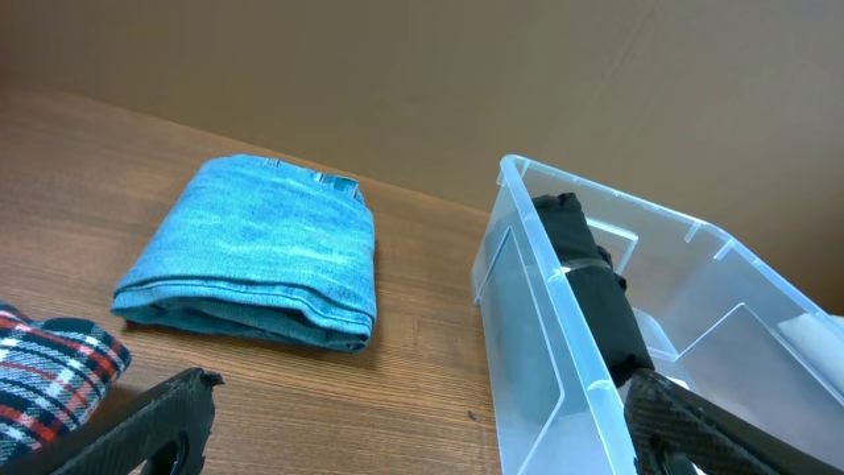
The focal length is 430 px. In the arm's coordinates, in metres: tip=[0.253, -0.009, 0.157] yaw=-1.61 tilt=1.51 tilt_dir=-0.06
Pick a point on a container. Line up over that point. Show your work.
Container: at (538, 356)
Going straight down, the gripper lands: below the picture
Gap right in the picture: about 0.102 m
Gap up in the picture: about 0.120 m
Picture right, in the arm's axes = (cos(yaw), sin(yaw)) = (cos(-1.61), sin(-1.61)) = (-0.039, -0.999)
Picture up, in the arm's axes = (-sin(yaw), cos(yaw)) = (0.999, -0.039)
Move = gap right * picture right + gap up * picture up = 0.102 * (-0.039, -0.999) + 0.120 * (0.999, -0.039) = (0.116, -0.107) m
Goal = tip + move = (0.253, -0.009) + (0.116, -0.107) = (0.369, -0.116) m
Length of the move = sqrt(0.116^2 + (-0.107)^2) = 0.158 m
Lined up already (within 0.02 m)? 0.158 >= 0.02, so no
